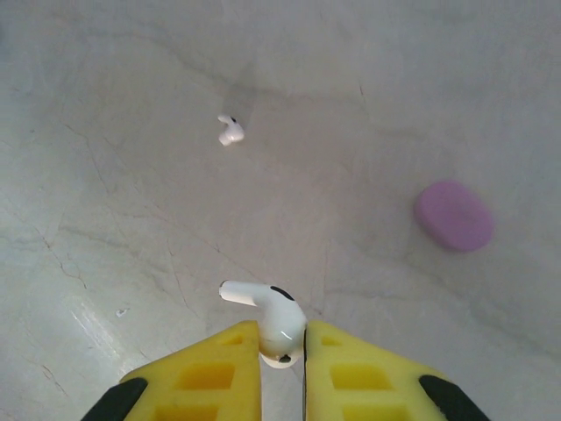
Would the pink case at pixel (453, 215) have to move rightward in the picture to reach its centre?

no

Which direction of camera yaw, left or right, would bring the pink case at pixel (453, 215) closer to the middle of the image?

right

